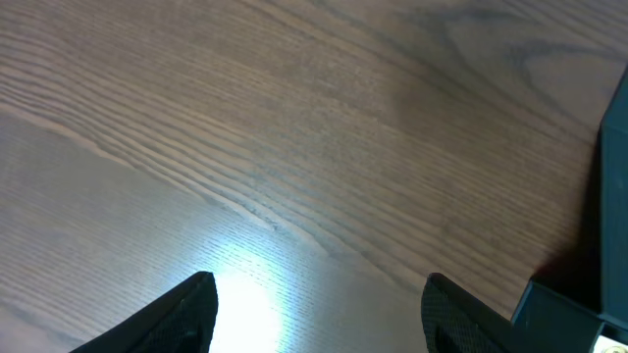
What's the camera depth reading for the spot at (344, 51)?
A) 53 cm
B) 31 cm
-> B
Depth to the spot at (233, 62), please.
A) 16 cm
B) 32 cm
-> B
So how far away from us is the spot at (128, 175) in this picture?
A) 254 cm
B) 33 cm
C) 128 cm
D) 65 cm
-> B
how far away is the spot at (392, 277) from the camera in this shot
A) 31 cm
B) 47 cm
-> A
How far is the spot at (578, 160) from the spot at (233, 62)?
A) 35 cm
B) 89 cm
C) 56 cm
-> A
